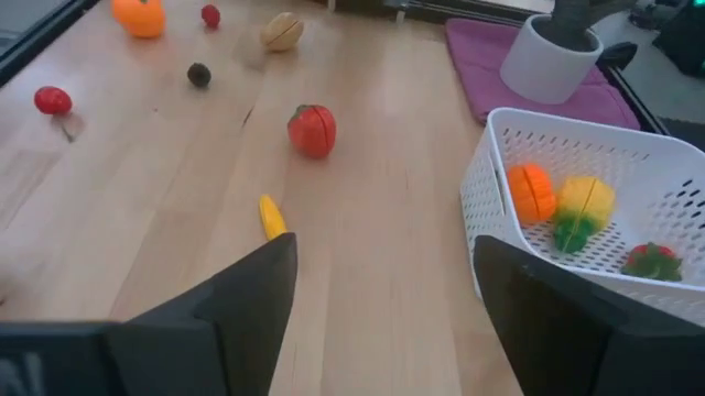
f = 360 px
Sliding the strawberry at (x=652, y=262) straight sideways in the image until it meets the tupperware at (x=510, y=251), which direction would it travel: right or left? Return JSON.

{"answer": "left"}

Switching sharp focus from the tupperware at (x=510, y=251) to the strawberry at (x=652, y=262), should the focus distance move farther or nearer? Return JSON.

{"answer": "farther"}

